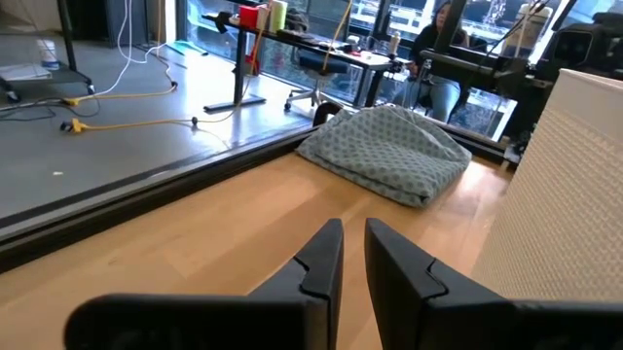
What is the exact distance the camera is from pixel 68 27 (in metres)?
2.750

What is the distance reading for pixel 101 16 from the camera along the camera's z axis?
11.802 feet

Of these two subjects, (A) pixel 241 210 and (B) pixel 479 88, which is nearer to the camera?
(A) pixel 241 210

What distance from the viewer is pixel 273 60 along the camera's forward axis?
3986 mm

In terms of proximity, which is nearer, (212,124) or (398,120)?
(398,120)

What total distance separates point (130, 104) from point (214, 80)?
1200 mm

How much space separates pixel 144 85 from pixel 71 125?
1112mm

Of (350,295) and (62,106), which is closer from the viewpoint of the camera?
(350,295)

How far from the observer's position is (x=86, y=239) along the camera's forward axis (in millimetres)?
281

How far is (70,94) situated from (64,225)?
2.933 meters

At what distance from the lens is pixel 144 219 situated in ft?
1.043

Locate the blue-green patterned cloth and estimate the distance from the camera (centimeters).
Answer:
[389, 156], 49.9 centimeters

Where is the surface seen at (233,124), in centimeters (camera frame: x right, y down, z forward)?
(-70.8, -46.9, 274.8)

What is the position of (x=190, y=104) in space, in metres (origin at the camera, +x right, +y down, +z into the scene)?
(-1.143, -0.684, 2.894)

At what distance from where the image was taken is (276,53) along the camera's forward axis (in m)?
3.937

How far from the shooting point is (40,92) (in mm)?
2374

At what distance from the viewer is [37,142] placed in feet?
6.234

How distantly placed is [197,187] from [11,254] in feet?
0.559
